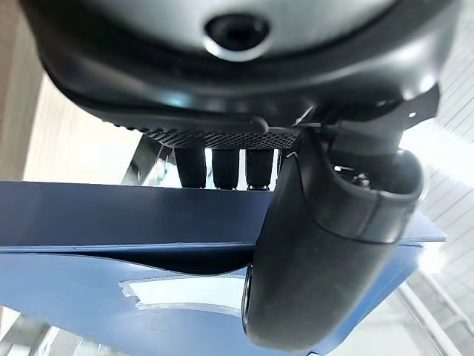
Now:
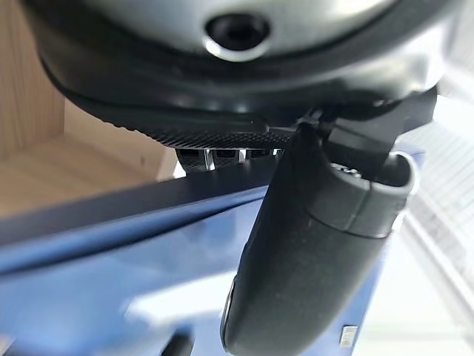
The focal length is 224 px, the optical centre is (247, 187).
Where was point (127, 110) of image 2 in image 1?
on the gripper
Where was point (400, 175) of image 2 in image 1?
on the gripper
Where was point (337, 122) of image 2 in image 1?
on the gripper
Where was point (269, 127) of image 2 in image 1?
on the gripper
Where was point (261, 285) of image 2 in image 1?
on the gripper
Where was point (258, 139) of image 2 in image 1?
on the gripper
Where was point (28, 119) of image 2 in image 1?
out of view
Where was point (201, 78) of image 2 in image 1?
on the gripper
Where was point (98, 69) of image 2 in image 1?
on the gripper
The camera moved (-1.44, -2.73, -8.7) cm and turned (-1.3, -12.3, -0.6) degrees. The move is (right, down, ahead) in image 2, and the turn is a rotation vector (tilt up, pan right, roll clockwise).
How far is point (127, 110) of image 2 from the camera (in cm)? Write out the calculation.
Match in image 1: it moves with the camera, so can't triangulate
Depth by eye ≈ 5.8 cm
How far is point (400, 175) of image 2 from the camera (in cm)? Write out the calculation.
Match in image 1: it moves with the camera, so can't triangulate
Depth by eye ≈ 5.4 cm
